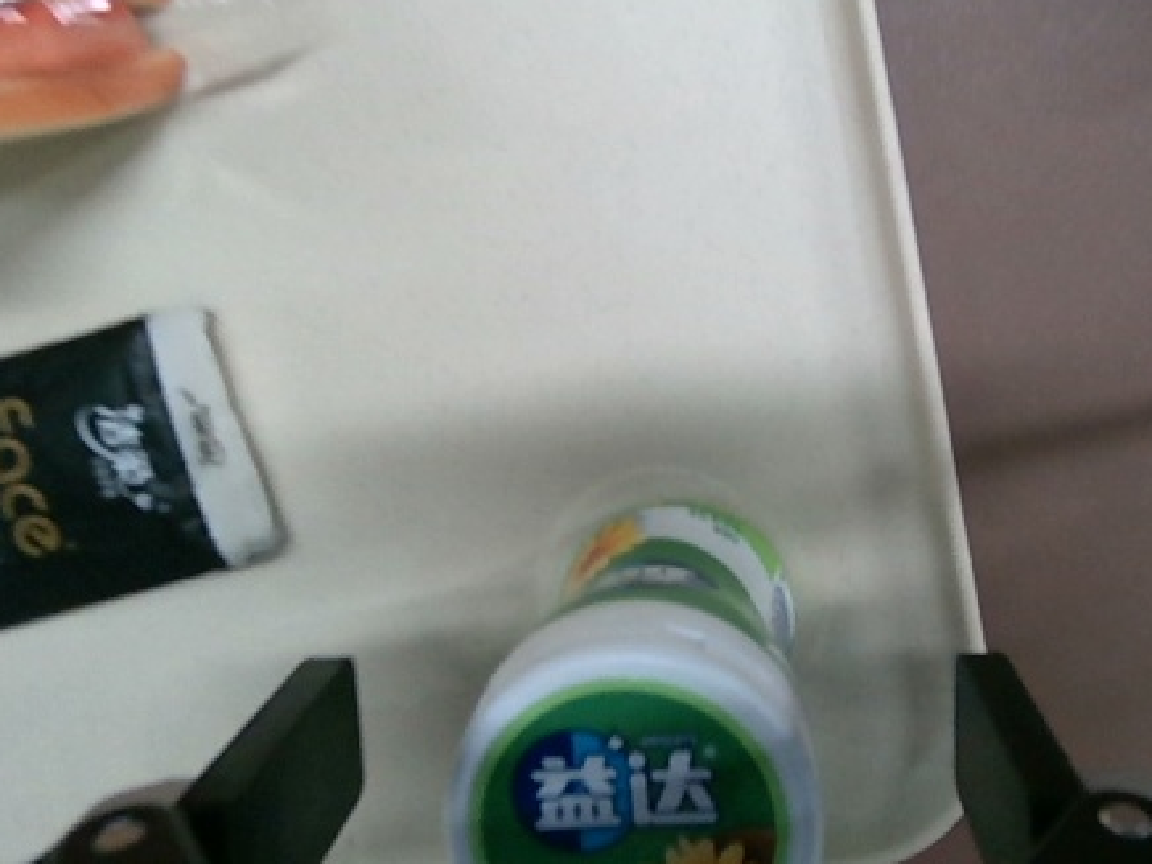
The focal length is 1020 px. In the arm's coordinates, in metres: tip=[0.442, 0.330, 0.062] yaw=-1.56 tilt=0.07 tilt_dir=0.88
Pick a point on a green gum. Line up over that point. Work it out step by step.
Green gum: pixel (640, 762)
Going straight down, the gripper lands at: (666, 665)
Error right in the picture ≈ -0.001 m
Error up in the picture ≈ -0.007 m
Picture right, in the arm's axes = (cos(yaw), sin(yaw)) = (cos(-1.56), sin(-1.56)) = (0.011, -1.000)
Picture up, in the arm's axes = (-sin(yaw), cos(yaw)) = (1.000, 0.011)
Move = error right · picture right + error up · picture up = -0.001 · (0.011, -1.000) + (-0.007) · (1.000, 0.011) = (-0.007, 0.001) m
New position = tip + move = (0.442, 0.330) + (-0.007, 0.001) = (0.435, 0.331) m
Length of the move = √((-0.007)² + 0.001²) = 0.007 m
Lined up before the move (within 0.02 m)? 0.007 < 0.02, so yes
